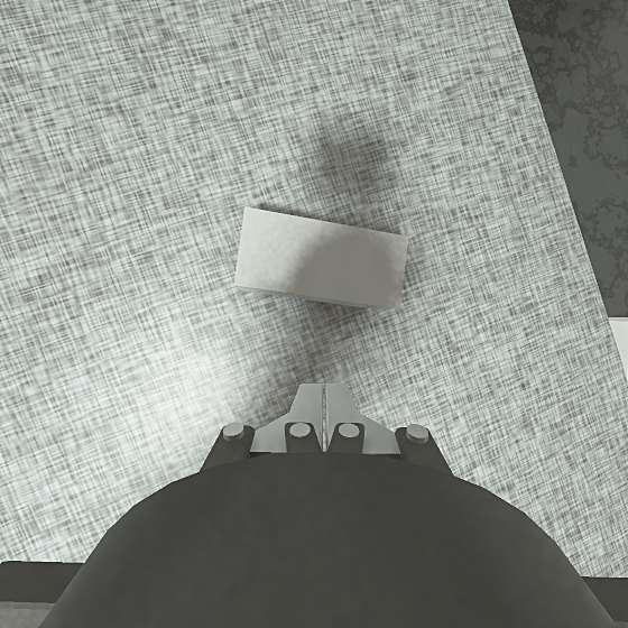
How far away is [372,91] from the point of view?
23.7cm

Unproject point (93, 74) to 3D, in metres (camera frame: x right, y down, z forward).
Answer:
(-0.161, -0.175, 0.207)

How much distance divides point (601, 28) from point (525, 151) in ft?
5.48

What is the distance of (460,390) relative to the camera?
0.811ft

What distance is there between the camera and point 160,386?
0.21 m

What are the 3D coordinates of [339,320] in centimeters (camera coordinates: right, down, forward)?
(2.1, 0.5, 23.2)

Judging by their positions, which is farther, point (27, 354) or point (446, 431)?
point (446, 431)

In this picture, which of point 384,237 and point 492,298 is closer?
point 384,237

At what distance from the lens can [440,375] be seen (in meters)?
0.24

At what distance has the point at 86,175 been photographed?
0.21 metres

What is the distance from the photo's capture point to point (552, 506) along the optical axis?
0.852 feet

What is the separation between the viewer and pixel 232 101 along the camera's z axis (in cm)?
22.1

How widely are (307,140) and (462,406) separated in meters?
0.26

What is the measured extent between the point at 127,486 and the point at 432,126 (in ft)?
1.24

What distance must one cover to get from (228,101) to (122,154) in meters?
0.09

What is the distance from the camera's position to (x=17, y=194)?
0.20 meters

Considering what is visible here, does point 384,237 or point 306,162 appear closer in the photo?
point 384,237
